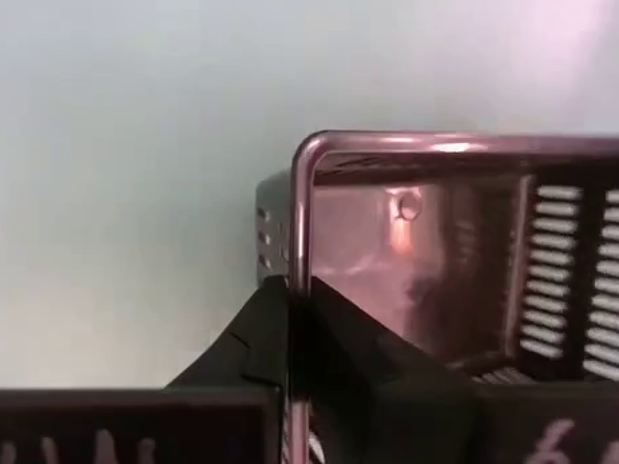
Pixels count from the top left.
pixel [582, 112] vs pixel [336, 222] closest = pixel [336, 222]
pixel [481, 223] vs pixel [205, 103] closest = pixel [205, 103]
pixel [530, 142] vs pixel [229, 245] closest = pixel [530, 142]
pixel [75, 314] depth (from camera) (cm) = 14.6
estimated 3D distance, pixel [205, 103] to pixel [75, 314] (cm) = 8.8
